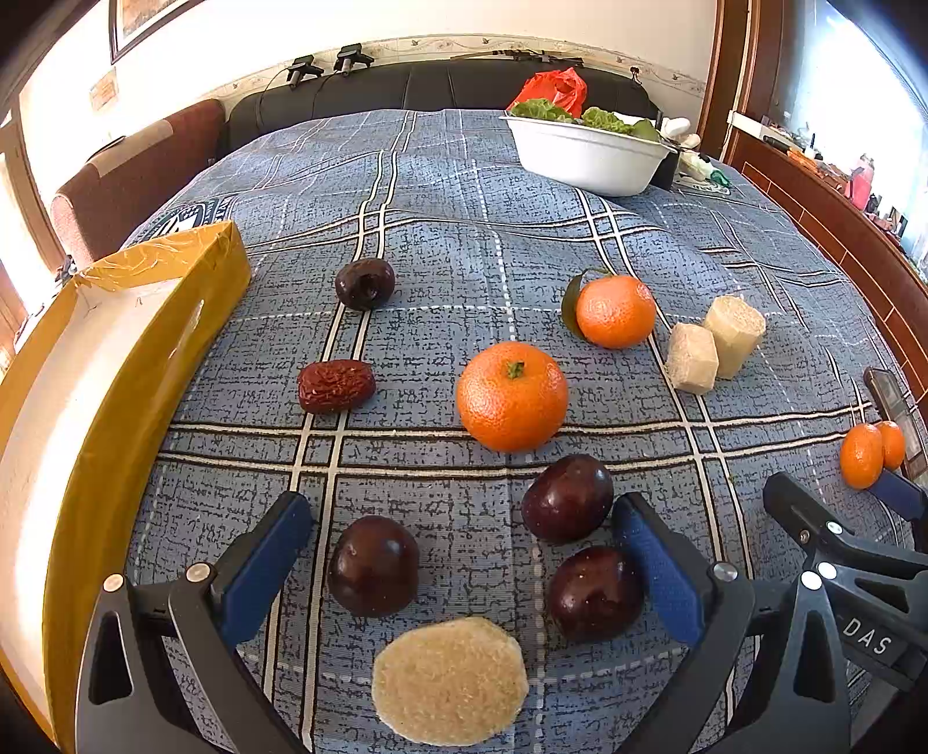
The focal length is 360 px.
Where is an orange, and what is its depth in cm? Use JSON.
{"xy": [510, 388], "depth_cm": 10.7}
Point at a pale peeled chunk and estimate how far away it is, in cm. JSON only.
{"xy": [736, 325], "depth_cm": 12.6}
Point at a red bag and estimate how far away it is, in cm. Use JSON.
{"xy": [572, 93], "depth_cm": 64.9}
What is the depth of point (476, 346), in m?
0.155
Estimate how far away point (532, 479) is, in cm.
11.8
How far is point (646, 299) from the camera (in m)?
0.134
